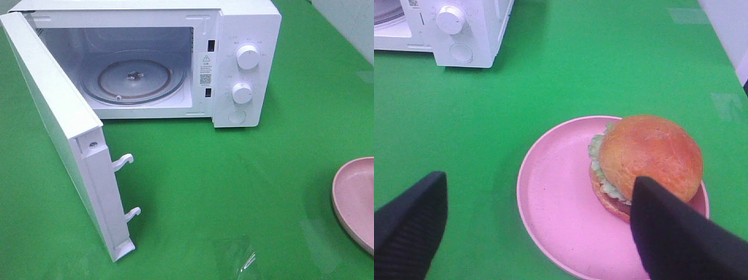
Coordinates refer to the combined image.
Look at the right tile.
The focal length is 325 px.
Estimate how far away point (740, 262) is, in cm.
6.9
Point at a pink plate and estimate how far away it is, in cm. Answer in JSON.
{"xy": [561, 208], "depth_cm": 37.7}
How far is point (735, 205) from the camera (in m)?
0.379
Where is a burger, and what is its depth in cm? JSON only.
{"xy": [647, 159], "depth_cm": 30.2}
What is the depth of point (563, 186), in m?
0.397
